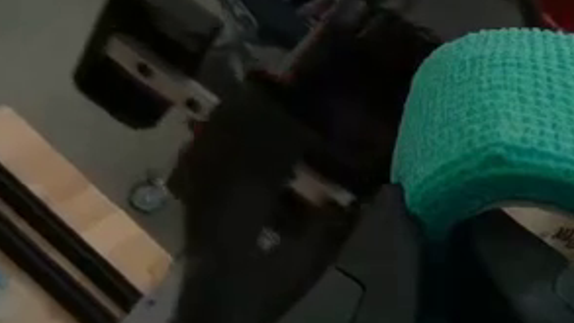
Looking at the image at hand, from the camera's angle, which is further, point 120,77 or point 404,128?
point 120,77

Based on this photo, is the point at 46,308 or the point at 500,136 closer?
the point at 500,136

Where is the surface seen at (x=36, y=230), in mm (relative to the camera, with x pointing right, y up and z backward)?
(-274, -74, -754)

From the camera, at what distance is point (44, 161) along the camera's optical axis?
851mm

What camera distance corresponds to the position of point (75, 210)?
82.3 centimetres

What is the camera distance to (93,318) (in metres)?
0.715

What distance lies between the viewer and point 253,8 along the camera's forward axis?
10.281ft

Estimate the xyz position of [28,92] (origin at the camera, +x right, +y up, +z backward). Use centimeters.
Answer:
(-86.0, 23.7, -224.7)

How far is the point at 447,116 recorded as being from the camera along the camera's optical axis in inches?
3.98

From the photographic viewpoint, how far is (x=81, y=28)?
278.6cm

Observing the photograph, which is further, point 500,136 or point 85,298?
point 85,298

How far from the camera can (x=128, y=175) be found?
2292 mm

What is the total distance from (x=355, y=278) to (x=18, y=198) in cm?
75.5

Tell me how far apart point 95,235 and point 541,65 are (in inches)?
30.27

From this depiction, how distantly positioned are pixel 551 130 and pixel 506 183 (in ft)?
0.039

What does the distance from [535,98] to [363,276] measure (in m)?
0.046

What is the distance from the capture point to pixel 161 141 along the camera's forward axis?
8.499ft

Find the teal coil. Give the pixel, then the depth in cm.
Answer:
(555, 169), 8.5 cm
